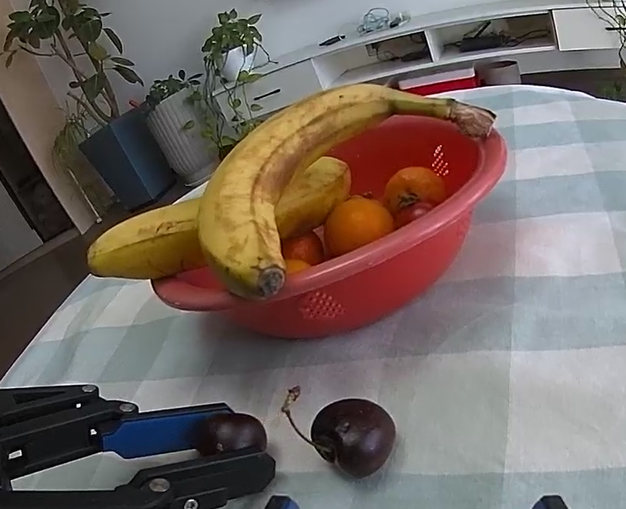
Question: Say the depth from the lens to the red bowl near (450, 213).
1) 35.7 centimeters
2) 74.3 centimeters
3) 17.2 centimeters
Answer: 3

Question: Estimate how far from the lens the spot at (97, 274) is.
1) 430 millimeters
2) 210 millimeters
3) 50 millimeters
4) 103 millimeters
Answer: 2

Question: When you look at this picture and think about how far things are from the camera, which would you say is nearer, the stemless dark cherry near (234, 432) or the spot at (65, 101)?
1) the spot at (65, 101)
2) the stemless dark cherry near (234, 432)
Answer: 2

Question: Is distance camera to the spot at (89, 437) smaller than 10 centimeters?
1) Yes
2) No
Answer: 2

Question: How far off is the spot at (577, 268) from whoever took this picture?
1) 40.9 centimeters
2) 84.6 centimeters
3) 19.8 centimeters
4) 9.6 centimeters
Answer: 3

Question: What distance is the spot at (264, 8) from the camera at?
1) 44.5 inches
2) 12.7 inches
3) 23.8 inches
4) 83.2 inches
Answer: 4

